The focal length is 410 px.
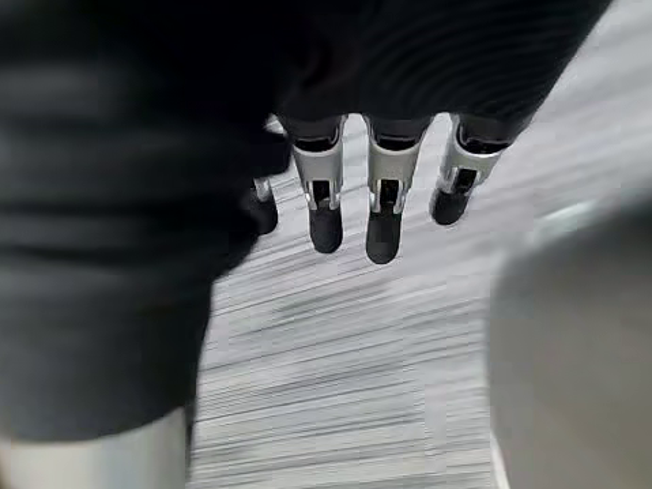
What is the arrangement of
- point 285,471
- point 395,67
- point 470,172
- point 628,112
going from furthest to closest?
point 285,471, point 628,112, point 470,172, point 395,67

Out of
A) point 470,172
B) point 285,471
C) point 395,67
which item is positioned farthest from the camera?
point 285,471

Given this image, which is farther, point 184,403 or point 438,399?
point 438,399

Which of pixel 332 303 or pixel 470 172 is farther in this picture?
pixel 332 303

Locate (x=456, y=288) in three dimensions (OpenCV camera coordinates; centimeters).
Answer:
(18.0, 6.0, 55.1)

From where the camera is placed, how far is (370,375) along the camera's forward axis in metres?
0.580

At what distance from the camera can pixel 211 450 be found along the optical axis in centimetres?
66.7

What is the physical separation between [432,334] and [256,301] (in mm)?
295

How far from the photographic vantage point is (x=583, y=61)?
541mm

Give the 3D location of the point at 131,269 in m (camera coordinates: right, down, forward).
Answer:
(-0.023, 0.003, 0.050)

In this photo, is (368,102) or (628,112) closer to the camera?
(368,102)

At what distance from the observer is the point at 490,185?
0.558 metres

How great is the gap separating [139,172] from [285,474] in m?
0.665

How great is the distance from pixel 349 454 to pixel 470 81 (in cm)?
60.1

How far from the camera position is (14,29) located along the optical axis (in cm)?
3.7

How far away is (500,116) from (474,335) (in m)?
0.499

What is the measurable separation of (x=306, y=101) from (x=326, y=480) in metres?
0.627

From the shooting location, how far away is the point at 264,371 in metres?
0.654

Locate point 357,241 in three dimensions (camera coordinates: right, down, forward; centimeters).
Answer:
(4.9, -0.4, 63.0)

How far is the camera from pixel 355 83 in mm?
65

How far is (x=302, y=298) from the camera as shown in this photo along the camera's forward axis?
25.65 inches

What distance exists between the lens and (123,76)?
0.041 m

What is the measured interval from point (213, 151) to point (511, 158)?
0.580m
